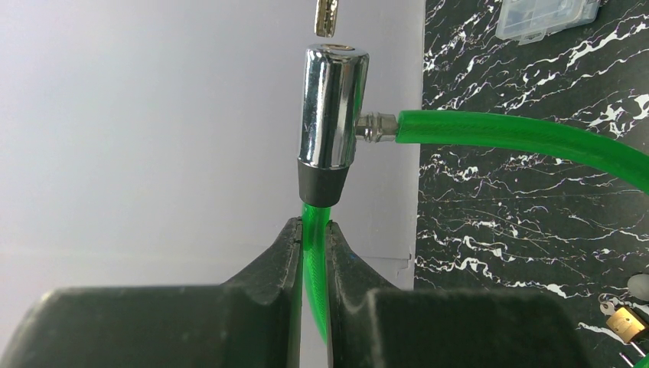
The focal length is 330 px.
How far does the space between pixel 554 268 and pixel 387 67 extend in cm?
58.2

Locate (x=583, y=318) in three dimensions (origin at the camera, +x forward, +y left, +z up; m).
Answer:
(0.404, -0.327, -0.162)

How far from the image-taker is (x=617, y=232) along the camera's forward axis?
0.378 m

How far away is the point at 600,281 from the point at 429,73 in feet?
1.867

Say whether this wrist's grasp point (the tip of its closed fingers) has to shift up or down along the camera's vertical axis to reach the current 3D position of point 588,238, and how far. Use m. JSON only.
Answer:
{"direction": "down", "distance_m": 0.046}

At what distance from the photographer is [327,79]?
0.335 ft

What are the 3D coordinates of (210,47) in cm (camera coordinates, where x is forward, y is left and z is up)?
(71.4, 23.4, 30.2)

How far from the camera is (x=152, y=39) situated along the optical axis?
0.684 m

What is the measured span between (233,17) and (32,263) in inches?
25.09

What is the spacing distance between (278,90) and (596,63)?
55.8 centimetres

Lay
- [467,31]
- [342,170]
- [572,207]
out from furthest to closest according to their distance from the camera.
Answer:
[467,31], [572,207], [342,170]

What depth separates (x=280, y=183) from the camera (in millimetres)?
738

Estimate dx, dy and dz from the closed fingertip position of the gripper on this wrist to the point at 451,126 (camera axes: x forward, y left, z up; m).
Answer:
(-0.035, -0.048, 0.039)

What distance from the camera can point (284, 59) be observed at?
75.6cm

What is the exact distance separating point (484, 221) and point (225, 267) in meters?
0.515

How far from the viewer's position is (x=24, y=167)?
0.619 m

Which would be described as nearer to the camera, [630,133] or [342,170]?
[342,170]

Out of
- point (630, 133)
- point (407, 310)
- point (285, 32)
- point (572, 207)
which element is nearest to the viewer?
point (407, 310)

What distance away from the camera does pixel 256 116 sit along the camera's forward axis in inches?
28.82

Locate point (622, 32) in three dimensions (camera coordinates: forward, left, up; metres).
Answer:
(0.394, -0.365, 0.185)

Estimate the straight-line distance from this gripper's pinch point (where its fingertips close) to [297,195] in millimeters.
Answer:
597

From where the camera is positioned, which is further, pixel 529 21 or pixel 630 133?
pixel 529 21

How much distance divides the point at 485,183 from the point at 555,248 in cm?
16.7

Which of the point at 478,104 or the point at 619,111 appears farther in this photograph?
the point at 478,104

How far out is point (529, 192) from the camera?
49.5cm

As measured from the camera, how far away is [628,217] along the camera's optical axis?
14.53 inches

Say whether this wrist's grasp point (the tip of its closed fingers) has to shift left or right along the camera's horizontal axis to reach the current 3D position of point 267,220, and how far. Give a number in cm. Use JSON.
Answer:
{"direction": "left", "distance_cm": 11.0}
